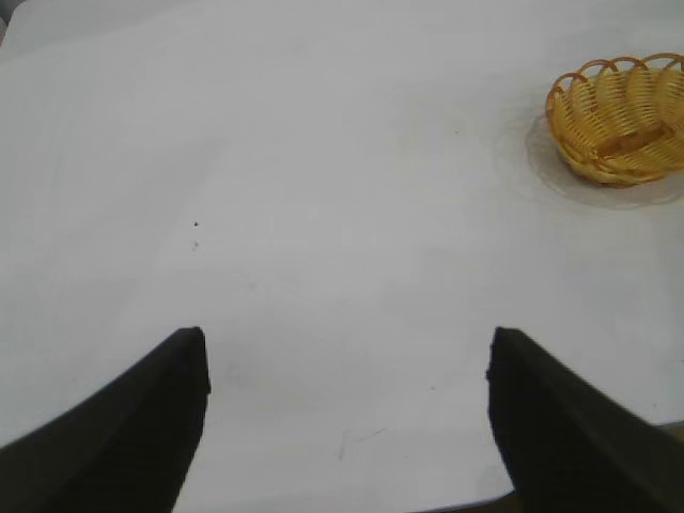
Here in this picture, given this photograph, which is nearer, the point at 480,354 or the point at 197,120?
the point at 480,354

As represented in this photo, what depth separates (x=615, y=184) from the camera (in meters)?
0.43

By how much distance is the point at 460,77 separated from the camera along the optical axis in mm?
516

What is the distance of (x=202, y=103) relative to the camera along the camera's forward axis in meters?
0.50

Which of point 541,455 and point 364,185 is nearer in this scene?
point 541,455

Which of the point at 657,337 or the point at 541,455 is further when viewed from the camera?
the point at 657,337

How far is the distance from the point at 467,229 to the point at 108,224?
0.896ft

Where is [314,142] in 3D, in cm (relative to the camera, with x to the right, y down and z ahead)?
(-2.9, -8.5, 47.0)

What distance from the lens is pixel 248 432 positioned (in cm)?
33.4

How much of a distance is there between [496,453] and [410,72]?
13.63 inches

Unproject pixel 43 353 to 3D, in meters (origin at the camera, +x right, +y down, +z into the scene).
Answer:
(-0.200, 0.073, 0.364)

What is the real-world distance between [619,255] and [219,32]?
42.4 cm

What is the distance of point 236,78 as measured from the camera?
0.52 meters

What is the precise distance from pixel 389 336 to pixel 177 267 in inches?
6.32

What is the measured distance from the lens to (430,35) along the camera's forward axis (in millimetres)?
552

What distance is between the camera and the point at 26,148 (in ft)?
1.55

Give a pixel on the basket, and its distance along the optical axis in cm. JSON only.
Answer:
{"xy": [623, 118], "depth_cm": 44.9}

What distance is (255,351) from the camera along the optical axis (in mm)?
363
